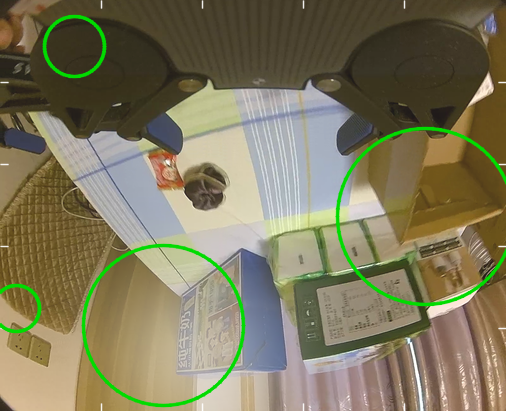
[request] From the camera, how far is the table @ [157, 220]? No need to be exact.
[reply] Approximately 402 millimeters
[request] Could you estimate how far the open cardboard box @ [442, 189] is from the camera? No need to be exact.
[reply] Approximately 281 millimeters
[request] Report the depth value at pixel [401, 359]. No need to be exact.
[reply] Approximately 931 millimeters
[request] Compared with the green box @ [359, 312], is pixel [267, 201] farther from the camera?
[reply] Yes
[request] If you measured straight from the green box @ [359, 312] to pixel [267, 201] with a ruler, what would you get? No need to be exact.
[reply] Approximately 228 millimeters
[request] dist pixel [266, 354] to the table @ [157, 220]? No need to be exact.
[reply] Approximately 301 millimeters
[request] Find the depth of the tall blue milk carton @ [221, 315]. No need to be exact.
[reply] Approximately 416 millimeters
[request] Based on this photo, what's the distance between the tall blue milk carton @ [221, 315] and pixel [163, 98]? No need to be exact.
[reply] Approximately 426 millimeters
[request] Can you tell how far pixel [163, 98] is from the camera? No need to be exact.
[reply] Approximately 65 millimeters
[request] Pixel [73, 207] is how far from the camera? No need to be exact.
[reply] Approximately 663 millimeters
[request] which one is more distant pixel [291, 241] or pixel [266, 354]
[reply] Pixel [291, 241]
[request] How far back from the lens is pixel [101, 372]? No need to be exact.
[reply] Approximately 518 millimeters
